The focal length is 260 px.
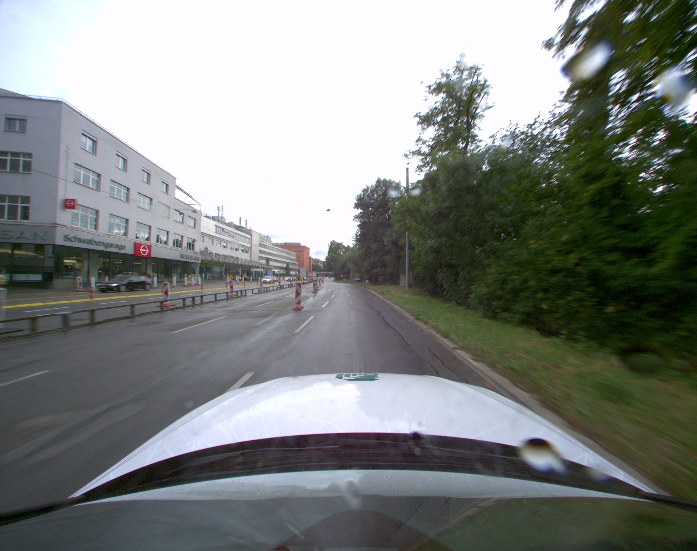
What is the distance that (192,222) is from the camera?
4810cm

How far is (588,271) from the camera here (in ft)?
21.0

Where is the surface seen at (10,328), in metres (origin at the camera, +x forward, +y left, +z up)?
(7.55, 9.94, -1.57)

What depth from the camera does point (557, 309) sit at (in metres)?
6.61

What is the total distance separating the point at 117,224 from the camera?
30.6 metres

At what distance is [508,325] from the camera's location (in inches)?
285

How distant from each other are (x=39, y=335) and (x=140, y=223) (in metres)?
34.7

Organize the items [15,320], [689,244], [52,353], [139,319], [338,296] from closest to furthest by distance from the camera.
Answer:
[689,244] → [52,353] → [15,320] → [139,319] → [338,296]

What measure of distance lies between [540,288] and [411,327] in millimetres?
3663

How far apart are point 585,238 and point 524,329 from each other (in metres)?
2.72

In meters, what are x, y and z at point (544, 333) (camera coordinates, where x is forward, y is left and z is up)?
(7.06, -5.19, -1.58)

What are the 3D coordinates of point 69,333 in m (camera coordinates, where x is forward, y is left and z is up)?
(7.55, 8.23, -1.71)

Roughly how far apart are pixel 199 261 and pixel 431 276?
46560 mm

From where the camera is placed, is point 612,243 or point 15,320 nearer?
point 612,243

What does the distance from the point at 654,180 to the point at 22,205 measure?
47428 mm

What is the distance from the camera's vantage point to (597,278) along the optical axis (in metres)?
6.28

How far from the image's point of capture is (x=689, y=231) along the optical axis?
4801mm

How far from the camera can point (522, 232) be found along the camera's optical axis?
29.0 feet

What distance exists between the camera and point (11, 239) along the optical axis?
2283 cm

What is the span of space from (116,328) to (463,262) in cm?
1192

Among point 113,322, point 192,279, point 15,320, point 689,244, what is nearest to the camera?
point 689,244

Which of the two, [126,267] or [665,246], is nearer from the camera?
[665,246]

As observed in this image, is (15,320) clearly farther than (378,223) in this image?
No
